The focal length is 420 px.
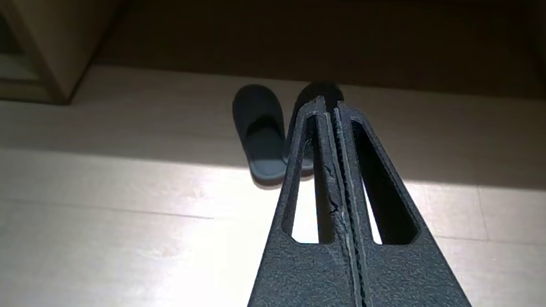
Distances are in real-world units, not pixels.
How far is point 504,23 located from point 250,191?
2.899 feet

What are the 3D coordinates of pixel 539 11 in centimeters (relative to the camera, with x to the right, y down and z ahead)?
(71.1, -38.0, 105.2)

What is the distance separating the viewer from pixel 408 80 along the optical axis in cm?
102.1

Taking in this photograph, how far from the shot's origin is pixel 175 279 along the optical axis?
76.4 centimetres

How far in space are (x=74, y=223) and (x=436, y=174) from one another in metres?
0.728

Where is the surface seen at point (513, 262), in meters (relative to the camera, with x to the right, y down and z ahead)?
(0.448, 0.203, 0.763)

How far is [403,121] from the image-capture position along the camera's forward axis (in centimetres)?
95.1

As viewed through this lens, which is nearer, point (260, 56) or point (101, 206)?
point (101, 206)

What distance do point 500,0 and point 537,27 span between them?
0.534 ft

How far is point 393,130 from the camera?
937 mm

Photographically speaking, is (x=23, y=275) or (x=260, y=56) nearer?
(x=23, y=275)

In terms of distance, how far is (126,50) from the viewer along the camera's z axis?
3.554 ft

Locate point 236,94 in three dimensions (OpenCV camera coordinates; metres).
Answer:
(-0.086, -0.141, 1.001)

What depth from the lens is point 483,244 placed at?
786 millimetres

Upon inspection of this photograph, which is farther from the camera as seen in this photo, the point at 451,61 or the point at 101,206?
the point at 451,61

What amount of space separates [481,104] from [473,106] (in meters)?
0.023

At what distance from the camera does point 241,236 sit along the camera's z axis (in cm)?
80.6

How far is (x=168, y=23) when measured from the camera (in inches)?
44.82

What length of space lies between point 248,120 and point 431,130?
0.417 meters

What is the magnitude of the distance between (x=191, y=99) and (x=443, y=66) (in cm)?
64.2

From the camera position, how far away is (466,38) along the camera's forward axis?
110.3cm
